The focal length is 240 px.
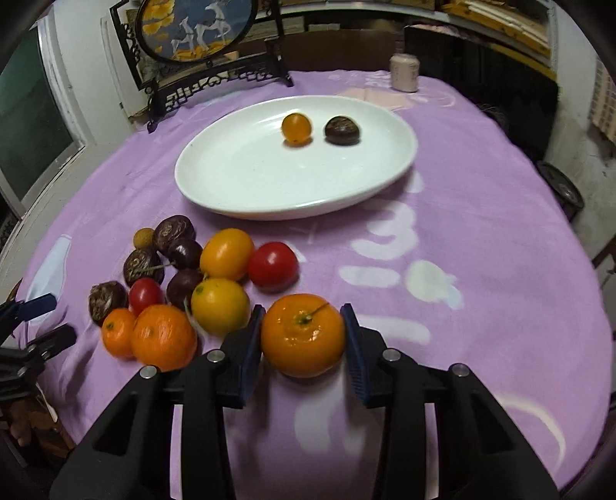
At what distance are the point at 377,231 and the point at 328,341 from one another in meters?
0.105

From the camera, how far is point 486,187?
18.8cm

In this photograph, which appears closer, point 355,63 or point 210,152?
point 210,152

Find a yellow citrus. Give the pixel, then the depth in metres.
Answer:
[220, 306], 0.118 metres

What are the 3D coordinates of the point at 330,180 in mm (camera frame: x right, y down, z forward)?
(24, -65, 210)

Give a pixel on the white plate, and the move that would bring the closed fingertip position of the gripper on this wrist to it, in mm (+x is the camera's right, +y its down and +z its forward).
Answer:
[231, 192], offset (-71, -93, 85)

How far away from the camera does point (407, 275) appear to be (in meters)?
0.147

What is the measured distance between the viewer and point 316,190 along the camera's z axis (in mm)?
203

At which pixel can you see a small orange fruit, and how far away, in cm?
[295,128], 23.5 cm

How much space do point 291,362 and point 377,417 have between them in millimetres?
61

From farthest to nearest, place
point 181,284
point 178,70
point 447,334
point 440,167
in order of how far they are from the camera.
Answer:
point 178,70 → point 440,167 → point 181,284 → point 447,334

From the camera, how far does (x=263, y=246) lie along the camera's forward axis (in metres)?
0.146

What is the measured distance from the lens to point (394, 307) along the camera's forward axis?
13.6 centimetres

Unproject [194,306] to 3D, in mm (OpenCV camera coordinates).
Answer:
(-62, 31, 121)

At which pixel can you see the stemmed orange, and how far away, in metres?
[303, 335], 0.094 metres

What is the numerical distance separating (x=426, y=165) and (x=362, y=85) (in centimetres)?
35.4

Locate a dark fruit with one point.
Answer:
[342, 131]

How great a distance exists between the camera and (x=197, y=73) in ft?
1.423

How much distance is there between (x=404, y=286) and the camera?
14.3 cm

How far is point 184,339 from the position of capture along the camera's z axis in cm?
11.7

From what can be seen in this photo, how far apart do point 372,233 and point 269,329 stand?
0.366 ft

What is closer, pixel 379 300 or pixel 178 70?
pixel 379 300
